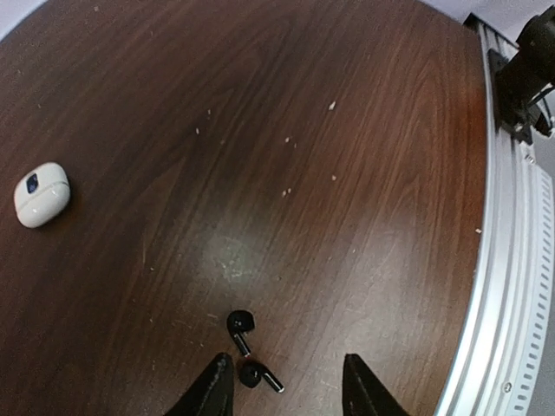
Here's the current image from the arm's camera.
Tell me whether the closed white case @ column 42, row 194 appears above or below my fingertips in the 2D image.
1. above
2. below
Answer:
1. above
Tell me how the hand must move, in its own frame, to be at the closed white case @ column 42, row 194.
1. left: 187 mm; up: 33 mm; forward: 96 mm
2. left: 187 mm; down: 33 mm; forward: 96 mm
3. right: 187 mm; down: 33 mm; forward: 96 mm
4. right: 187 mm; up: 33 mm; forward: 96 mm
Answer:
1. left: 187 mm; up: 33 mm; forward: 96 mm
